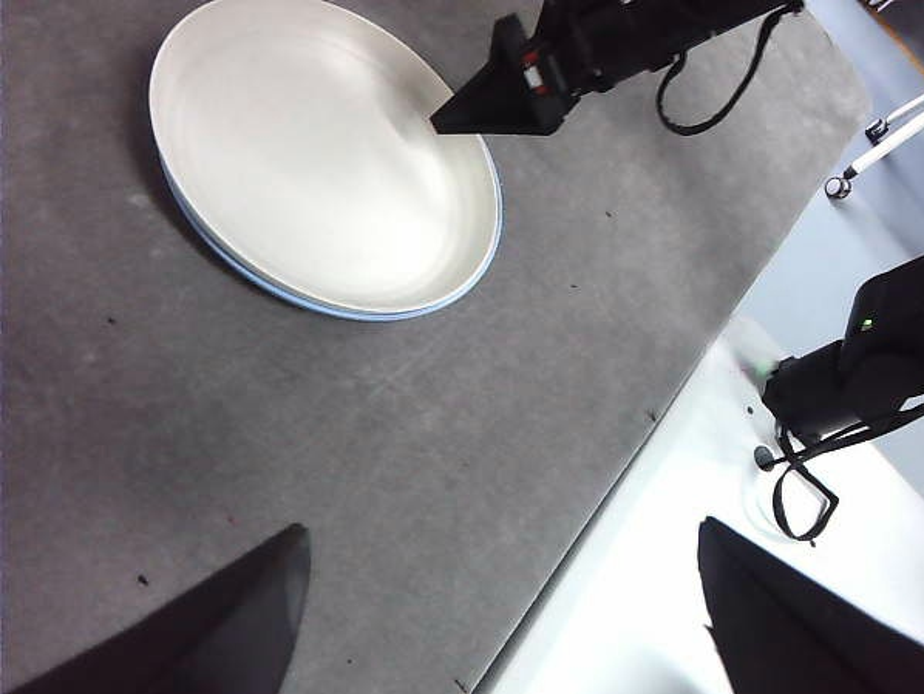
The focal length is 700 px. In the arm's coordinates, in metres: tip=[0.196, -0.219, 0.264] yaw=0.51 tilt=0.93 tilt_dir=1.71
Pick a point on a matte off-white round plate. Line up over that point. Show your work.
Matte off-white round plate: at (311, 169)
Going straight down, the gripper lands at: (276, 665)
Error right in the picture: about -0.022 m, after correcting for the viewing angle (in raw pixels, the point is right of the landing spot)
Error up in the picture: about 0.269 m
Picture right, in the arm's axes = (cos(yaw), sin(yaw)) = (cos(0.51), sin(0.51)) = (0.873, 0.488)
Picture up, in the arm's axes = (-sin(yaw), cos(yaw)) = (-0.488, 0.873)
Move = error right * picture right + error up * picture up = -0.022 * (0.873, 0.488) + 0.269 * (-0.488, 0.873) = (-0.150, 0.224) m
Target = tip + move = (0.196, -0.219) + (-0.150, 0.224) = (0.046, 0.005) m
Length of the move = sqrt((-0.150)^2 + 0.224^2) = 0.270 m
Already lined up (within 0.02 m)? 0.270 >= 0.02, so no
